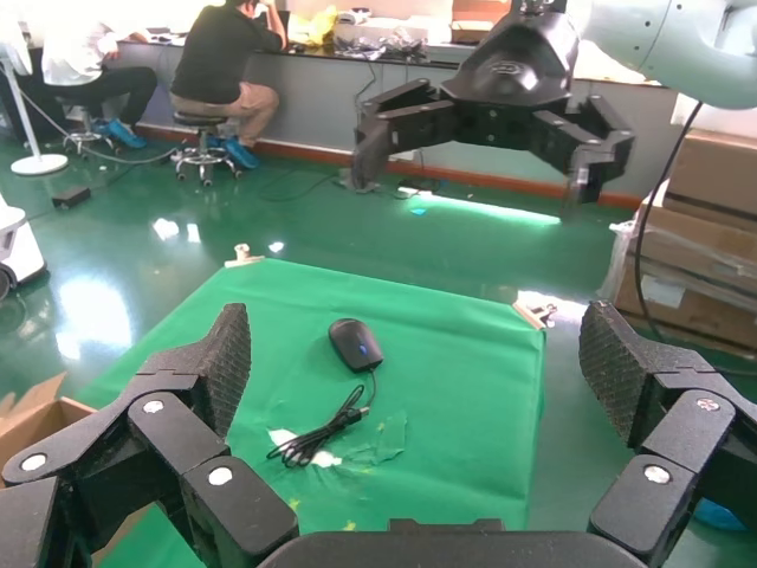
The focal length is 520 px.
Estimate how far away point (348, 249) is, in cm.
258.9
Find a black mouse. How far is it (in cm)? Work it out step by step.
Position in the image: (350, 334)
Edges: (338, 353), (372, 336)
Span in pixels = sqrt((372 - 338)**2 + (353 - 336)**2) = 38 px
Actual span ~ 5.6 cm
Distance from the camera = focal length * actual span / span in pixels = 520 * 5.6 / 38 = 76.6 cm
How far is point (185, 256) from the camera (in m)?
2.513
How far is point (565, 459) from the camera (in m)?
1.572
